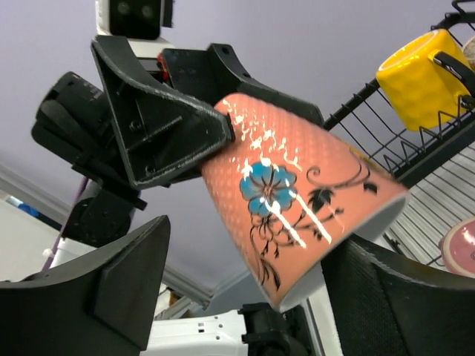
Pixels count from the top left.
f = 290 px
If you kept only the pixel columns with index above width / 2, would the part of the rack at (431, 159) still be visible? yes
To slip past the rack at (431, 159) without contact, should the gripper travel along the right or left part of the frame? left
